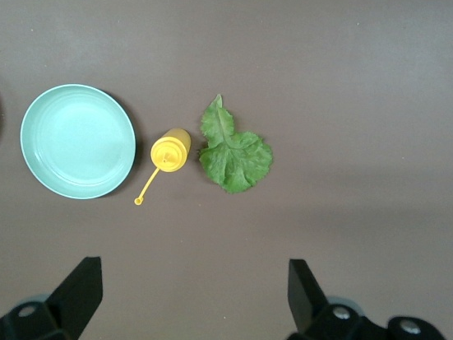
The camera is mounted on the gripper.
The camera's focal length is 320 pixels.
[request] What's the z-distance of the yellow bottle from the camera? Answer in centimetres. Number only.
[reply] 41.0
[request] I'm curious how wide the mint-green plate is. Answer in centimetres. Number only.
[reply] 19.8
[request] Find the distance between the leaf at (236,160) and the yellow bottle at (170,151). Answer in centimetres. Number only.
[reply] 17.2
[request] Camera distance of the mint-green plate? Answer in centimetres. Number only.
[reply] 55.9
